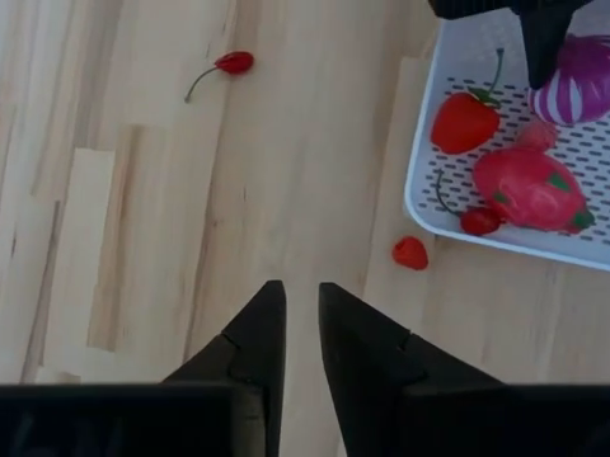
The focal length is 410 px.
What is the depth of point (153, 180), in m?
0.362
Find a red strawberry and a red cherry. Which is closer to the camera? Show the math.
Red strawberry: pixel (464, 121), depth ≈ 28.6 cm
Red cherry: pixel (234, 64), depth ≈ 34.4 cm
Depths: 28.6 < 34.4
Closer: red strawberry
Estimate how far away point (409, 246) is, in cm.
31.0
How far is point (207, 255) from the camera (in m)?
0.351
